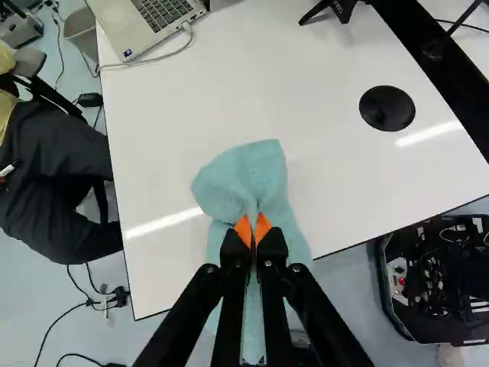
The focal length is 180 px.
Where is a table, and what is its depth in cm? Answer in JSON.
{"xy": [329, 199], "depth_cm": 28.7}
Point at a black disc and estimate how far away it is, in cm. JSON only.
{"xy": [388, 108], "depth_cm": 30.7}
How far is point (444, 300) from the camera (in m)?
0.71
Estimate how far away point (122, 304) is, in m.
1.03
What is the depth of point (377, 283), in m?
0.92
